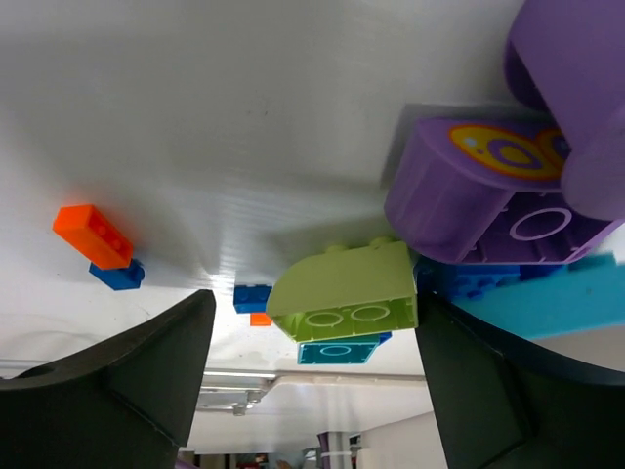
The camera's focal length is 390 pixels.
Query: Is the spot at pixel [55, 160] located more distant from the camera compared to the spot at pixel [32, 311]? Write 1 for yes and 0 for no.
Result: 0
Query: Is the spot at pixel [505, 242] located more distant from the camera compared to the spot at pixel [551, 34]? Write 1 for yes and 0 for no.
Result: 1
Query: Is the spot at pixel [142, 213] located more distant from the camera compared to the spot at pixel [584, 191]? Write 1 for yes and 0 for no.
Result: 1
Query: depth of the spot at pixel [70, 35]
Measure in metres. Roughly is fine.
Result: 0.07 meters.
